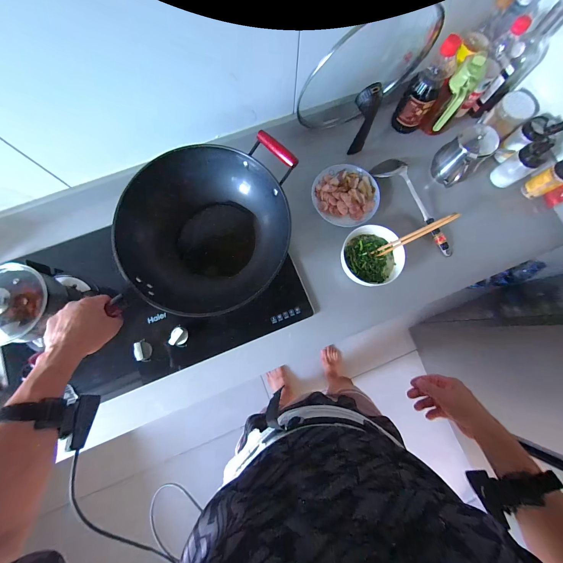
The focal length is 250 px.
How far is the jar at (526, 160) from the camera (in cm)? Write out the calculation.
Edges: (492, 185), (554, 141)
Physical size ≈ 19.5 cm
Size in the image = sqrt((554 - 492)^2 + (185 - 141)^2) = 76 px
Distance from the camera = focal length * physical size / size in the image = 250 * 19.5 / 76 = 64.1 cm
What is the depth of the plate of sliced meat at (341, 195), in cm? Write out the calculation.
Edges: (311, 195), (380, 195)
Physical size ≈ 18.4 cm
Size in the image = 380 - 311 = 69 px
Distance from the camera = focal length * physical size / size in the image = 250 * 18.4 / 69 = 66.7 cm
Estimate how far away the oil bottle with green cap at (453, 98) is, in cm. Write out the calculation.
Edges: (485, 53), (425, 133)
Physical size ≈ 25.2 cm
Size in the image = sqrt((485 - 425)^2 + (133 - 53)^2) = 100 px
Distance from the camera = focal length * physical size / size in the image = 250 * 25.2 / 100 = 63.0 cm
